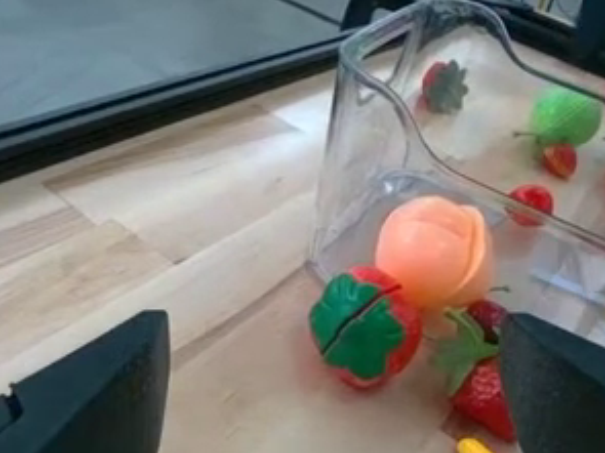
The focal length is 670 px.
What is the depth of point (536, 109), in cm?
43.6
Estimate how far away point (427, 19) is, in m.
0.422
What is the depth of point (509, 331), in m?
0.104
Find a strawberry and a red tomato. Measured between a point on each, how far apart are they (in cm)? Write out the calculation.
Strawberry: at (485, 392), depth ≈ 27.4 cm
Red tomato: at (361, 326), depth ≈ 26.4 cm
Offset across the image ≈ 6.0 cm
Depth offset = 27.4 - 26.4 = 1.0 cm
Total distance = √(offset across the image² + depth offset²) = √(6.0² + 1.0²) = 6.1 cm
